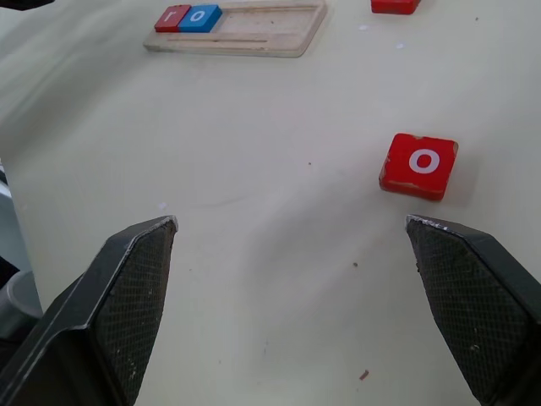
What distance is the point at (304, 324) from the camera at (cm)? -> about 14 cm
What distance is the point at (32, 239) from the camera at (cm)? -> about 23 cm
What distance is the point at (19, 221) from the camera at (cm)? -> about 24 cm
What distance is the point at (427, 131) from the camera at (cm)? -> about 17 cm
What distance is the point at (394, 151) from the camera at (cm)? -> about 16 cm
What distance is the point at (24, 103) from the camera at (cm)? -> about 34 cm
